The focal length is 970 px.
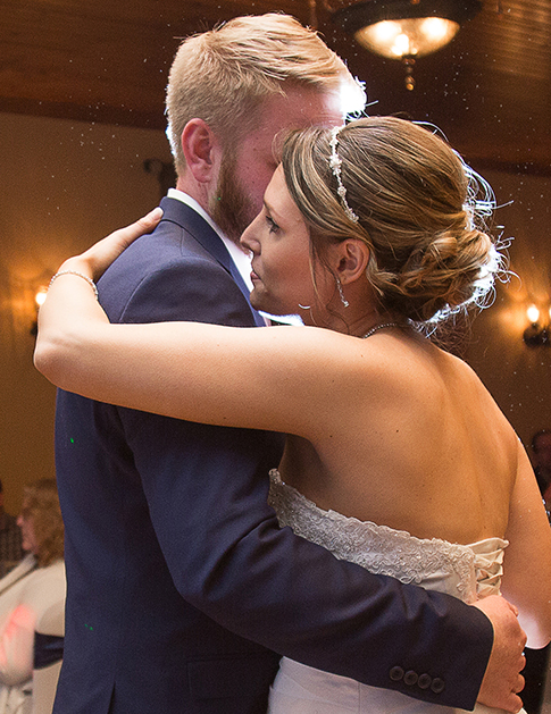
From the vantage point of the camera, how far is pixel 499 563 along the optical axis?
4.16 feet

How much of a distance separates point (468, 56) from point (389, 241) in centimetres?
194

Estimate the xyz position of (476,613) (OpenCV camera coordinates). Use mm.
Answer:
(242, 309, 1163)

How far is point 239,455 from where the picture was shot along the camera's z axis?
3.64 feet

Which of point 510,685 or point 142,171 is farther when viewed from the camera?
point 142,171

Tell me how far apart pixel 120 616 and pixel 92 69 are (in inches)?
68.1

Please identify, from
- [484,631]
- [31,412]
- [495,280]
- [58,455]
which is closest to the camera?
[484,631]

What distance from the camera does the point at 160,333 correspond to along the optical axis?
1.10 metres

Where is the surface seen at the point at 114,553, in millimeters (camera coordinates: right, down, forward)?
(-210, 256, 1268)

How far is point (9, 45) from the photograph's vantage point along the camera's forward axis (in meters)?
2.48

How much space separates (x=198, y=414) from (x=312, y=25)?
1.98 metres

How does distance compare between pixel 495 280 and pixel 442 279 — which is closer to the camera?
pixel 442 279

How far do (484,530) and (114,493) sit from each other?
48cm

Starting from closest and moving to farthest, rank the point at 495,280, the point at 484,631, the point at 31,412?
the point at 484,631 → the point at 31,412 → the point at 495,280

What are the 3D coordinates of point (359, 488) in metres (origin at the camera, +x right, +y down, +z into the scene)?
(0.10, 0.16, 1.17)

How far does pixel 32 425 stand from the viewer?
2.53 metres

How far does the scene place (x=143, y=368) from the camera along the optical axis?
1079 millimetres

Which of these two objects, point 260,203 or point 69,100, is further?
point 69,100

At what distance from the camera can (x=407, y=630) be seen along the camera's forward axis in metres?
1.11

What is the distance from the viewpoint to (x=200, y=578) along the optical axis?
42.2 inches

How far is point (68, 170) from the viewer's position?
2573 mm

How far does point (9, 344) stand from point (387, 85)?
133 cm

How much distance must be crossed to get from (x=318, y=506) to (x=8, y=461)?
1.50m
